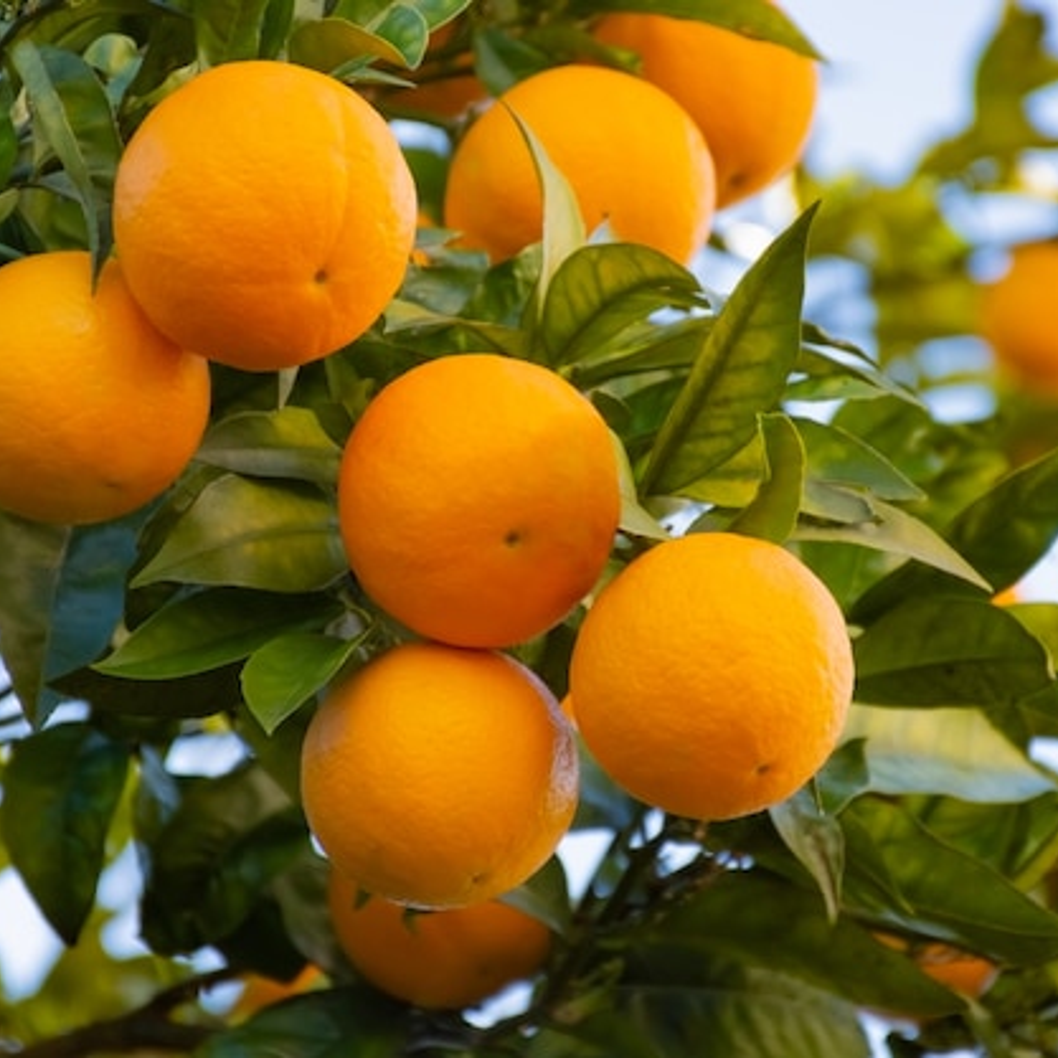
Q1. Edge to edge, how wide is the orange fruit at (265, 214)? Give it in cm.
A1. 7.5

